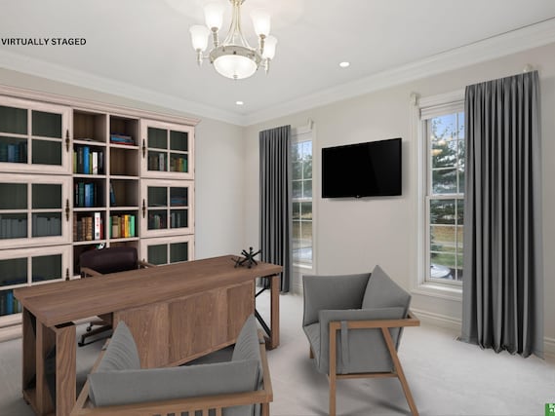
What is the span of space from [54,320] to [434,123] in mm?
3653

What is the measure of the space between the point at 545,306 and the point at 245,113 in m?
4.45

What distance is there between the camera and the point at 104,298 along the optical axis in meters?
2.08

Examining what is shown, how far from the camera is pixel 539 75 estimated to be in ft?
9.22

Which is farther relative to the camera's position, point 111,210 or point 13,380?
point 111,210

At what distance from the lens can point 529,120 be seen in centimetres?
278

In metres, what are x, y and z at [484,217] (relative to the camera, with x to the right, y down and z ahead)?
(1.83, 0.09, 2.98)

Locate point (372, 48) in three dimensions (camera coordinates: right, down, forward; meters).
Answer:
(0.88, -1.50, 3.16)

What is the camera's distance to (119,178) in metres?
3.82

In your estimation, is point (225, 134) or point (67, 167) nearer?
point (67, 167)

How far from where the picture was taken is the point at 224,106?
198 inches

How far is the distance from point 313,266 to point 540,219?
2.55 meters

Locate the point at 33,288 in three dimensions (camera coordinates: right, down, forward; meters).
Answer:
(-1.61, 0.53, 2.25)

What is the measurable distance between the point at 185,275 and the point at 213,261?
0.54m

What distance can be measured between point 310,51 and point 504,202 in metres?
2.20

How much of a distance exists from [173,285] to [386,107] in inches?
116

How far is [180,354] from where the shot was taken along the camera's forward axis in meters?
2.40

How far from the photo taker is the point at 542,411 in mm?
2029

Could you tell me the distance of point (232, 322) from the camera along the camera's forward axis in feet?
8.90

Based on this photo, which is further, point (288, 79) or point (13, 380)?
point (288, 79)

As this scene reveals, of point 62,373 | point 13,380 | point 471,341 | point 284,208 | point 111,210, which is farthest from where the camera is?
point 284,208

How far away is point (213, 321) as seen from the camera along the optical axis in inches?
102

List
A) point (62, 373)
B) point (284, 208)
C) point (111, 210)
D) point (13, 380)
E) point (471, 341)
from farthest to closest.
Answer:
point (284, 208), point (111, 210), point (471, 341), point (13, 380), point (62, 373)
